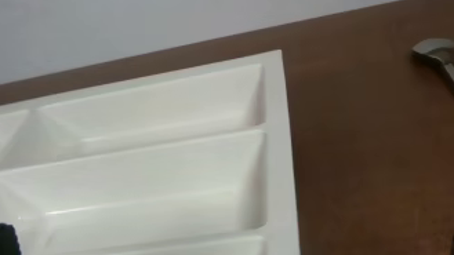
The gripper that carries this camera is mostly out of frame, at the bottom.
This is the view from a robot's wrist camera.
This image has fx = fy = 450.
How far do the fingertips need to slide left or right to match up with the metal spoon seen at 433,50? Roughly is fine. Don't use digits.
two hundred one millimetres right
Ignoring left-right and up-down, how far ahead of the fingers along the gripper's axis is the metal spoon seen at 433,50? Roughly is fine. Don't use digits.
three hundred forty-seven millimetres
